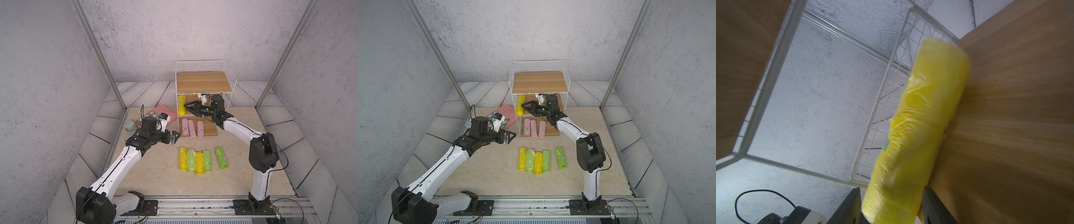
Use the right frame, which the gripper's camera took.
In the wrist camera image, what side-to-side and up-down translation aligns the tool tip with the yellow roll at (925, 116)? Right 2.5 cm and up 4.5 cm
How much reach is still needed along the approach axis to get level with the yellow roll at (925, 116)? 2.7 cm
